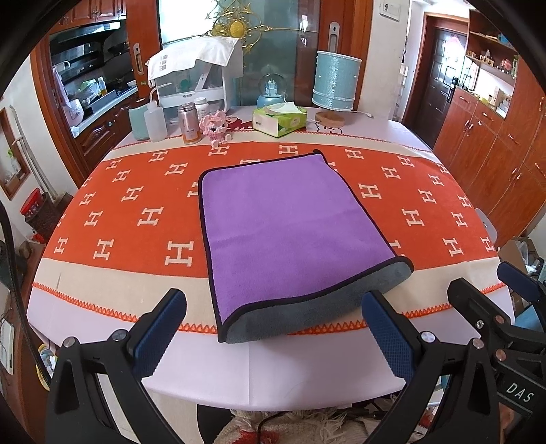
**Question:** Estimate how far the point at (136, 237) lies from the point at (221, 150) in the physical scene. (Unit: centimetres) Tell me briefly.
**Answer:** From the point at (221, 150) to the point at (136, 237) it is 29.6 cm.

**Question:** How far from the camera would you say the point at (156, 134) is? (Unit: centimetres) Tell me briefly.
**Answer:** The distance from the camera to the point at (156, 134) is 52.4 cm.

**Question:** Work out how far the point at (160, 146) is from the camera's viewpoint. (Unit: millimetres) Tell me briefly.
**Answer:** The point at (160, 146) appears at a camera distance of 518 mm.

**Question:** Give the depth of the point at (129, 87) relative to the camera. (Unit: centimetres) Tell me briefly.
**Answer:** In camera coordinates, the point at (129, 87) has a depth of 135.1 cm.

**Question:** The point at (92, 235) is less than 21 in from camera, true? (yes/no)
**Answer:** Yes.

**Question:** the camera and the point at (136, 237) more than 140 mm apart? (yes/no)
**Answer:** Yes.

